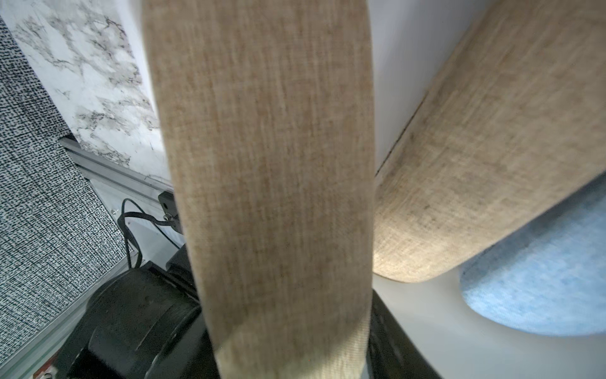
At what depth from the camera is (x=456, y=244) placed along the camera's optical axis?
10.2cm

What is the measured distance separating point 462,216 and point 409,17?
8.7 cm

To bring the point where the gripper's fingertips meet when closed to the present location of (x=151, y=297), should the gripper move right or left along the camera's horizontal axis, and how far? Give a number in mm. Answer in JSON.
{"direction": "left", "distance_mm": 127}

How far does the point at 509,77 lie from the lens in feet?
0.224

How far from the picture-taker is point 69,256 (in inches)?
15.90

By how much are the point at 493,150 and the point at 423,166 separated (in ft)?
0.076

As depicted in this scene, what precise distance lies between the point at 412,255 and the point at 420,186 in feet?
0.139

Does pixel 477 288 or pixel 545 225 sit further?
pixel 477 288

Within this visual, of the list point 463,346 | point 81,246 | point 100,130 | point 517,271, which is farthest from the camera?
point 81,246

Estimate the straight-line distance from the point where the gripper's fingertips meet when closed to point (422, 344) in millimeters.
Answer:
89

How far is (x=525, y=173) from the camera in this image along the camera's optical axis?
0.076 metres

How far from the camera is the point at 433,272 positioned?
4.83 inches

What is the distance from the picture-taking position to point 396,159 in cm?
10.3

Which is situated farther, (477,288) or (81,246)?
(81,246)

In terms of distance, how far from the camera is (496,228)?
0.294 feet

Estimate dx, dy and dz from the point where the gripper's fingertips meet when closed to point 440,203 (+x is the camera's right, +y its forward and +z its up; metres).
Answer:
(0.066, 0.002, 0.043)

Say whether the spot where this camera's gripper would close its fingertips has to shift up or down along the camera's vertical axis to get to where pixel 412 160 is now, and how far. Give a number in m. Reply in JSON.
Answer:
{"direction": "up", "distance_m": 0.061}

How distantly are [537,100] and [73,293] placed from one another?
682 millimetres

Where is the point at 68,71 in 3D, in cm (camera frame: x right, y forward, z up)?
(-25.1, 23.2, 11.6)

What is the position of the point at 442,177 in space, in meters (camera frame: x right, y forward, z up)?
(0.064, 0.092, 0.003)

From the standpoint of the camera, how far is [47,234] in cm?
36.8

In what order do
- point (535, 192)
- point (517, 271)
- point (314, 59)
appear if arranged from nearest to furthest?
point (314, 59) < point (535, 192) < point (517, 271)

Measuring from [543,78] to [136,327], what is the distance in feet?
0.870

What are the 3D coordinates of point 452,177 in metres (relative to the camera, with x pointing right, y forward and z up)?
(0.067, 0.090, 0.003)

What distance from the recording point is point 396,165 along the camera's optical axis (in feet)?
0.336

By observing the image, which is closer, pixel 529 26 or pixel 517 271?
pixel 529 26

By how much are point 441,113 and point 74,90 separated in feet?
1.193
